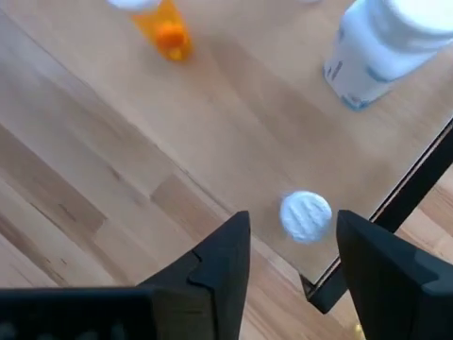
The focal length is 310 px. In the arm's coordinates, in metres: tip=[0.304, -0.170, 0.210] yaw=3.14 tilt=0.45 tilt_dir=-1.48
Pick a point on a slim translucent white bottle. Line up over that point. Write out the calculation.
Slim translucent white bottle: at (394, 33)
Where the gripper would land: (298, 223)
Offset right in the picture ~ 0.035 m
Offset up in the picture ~ 0.068 m
Picture right, in the arm's axes = (cos(yaw), sin(yaw)) = (cos(3.14), sin(3.14)) = (-1.000, 0.002)
Picture up, in the arm's axes = (-sin(yaw), cos(yaw)) = (-0.002, -1.000)
Move = offset right * picture right + offset up * picture up = 0.035 * (-1.000, 0.002) + 0.068 * (-0.002, -1.000) = (-0.035, -0.068) m
Goal = tip + move = (0.304, -0.170) + (-0.035, -0.068) = (0.269, -0.238) m
Distance to move = sqrt((-0.035)**2 + (-0.068)**2) = 0.076 m
Lined up before the move (within 0.02 m)? 0.076 >= 0.02, so no
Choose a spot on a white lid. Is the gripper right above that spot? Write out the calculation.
White lid: at (436, 17)
Where the gripper would land: (298, 223)
Offset right in the picture ~ 0.045 m
Offset up in the picture ~ 0.069 m
Picture right, in the arm's axes = (cos(yaw), sin(yaw)) = (cos(3.14), sin(3.14)) = (-1.000, 0.002)
Picture up, in the arm's axes = (-sin(yaw), cos(yaw)) = (-0.002, -1.000)
Move = offset right * picture right + offset up * picture up = 0.045 * (-1.000, 0.002) + 0.069 * (-0.002, -1.000) = (-0.045, -0.069) m
Goal = tip + move = (0.304, -0.170) + (-0.045, -0.069) = (0.259, -0.239) m
Distance to move = sqrt((-0.045)**2 + (-0.069)**2) = 0.082 m
Lined up (within 0.02 m)? 0.082 >= 0.02, so no
